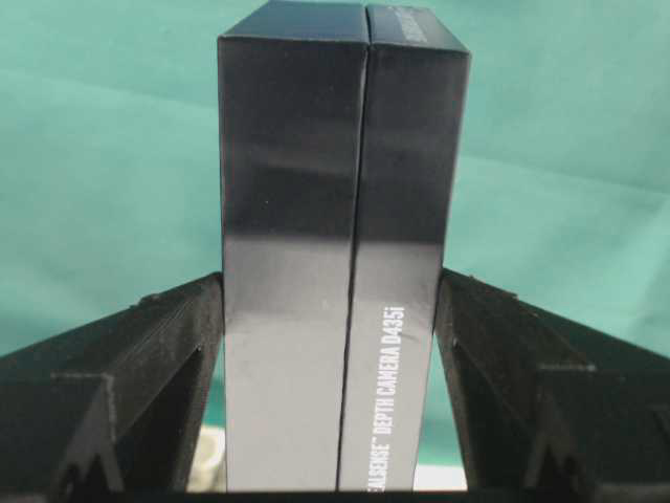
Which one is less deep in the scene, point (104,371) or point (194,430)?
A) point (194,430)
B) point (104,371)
B
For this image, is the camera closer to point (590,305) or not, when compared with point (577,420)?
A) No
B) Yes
A
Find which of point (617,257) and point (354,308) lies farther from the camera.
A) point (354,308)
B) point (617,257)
B
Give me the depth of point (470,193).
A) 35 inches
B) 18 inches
B
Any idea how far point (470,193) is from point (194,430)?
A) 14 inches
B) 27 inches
A
